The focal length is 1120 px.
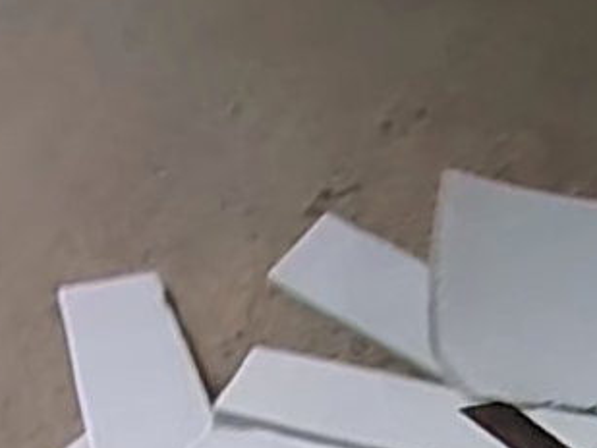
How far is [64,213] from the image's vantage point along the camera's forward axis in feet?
3.129

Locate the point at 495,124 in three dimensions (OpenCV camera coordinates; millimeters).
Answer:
(177, -90, 991)

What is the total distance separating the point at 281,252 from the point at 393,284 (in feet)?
0.332

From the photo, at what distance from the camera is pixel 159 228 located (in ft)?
3.072

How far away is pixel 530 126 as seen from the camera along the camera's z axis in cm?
98.0

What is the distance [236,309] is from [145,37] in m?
0.389

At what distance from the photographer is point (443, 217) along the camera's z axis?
2.740 ft

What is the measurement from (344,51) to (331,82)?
1.80 inches

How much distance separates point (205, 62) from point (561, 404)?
20.80 inches

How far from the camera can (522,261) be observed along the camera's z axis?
81.4 centimetres

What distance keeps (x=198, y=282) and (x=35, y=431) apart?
157 millimetres

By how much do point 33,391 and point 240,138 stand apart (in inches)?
11.51

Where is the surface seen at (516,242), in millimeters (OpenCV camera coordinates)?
(163, 14, 824)

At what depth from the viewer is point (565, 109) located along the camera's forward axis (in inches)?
38.45

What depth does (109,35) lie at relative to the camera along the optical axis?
1.140m

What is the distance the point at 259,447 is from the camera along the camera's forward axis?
0.727 m

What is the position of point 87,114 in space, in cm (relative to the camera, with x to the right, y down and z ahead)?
(-18.3, -9.9, 104.5)

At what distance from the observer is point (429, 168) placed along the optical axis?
3.143 feet
